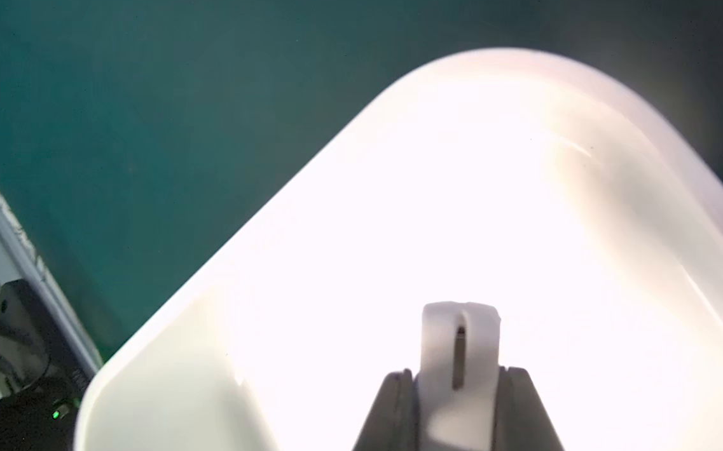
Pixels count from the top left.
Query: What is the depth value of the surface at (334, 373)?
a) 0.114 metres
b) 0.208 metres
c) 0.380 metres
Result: b
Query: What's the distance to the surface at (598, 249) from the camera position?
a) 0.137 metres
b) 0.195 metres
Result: a
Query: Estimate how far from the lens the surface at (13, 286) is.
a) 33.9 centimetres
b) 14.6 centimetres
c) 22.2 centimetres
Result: a
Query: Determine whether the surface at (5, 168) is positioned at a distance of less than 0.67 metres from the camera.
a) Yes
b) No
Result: a
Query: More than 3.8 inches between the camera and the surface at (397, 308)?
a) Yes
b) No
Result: a
